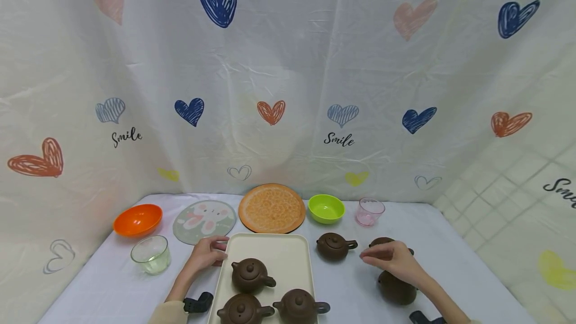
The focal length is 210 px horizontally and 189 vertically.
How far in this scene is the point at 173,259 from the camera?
0.531m

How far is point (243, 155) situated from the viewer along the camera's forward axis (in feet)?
2.188

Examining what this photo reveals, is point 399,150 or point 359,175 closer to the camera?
point 399,150

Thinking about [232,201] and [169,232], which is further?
[232,201]

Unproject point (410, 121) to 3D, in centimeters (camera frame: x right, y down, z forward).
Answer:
(35.0, -12.1, 57.3)

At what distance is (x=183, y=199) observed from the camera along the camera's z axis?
0.713m

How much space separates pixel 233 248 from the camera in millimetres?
553

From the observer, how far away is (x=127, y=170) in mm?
610

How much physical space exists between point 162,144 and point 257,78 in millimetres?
340

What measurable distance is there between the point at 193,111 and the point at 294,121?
0.274 metres

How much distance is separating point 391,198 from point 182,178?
71.5 cm

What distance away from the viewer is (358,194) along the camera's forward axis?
0.741 m

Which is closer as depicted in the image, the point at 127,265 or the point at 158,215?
the point at 127,265

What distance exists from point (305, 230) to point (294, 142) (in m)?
0.293

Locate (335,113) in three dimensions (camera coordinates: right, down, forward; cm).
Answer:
(14.8, -14.8, 57.6)

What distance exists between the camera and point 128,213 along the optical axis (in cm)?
59.0

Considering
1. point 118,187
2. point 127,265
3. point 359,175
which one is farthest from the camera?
point 359,175

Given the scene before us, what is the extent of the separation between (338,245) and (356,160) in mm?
285

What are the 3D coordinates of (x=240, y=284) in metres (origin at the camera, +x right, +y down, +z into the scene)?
(-0.086, 0.288, 0.448)

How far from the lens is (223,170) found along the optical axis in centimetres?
69.0

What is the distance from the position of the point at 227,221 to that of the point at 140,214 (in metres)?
0.240

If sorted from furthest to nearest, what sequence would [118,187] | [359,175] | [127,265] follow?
[359,175]
[118,187]
[127,265]

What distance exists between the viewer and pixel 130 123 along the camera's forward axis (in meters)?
0.552
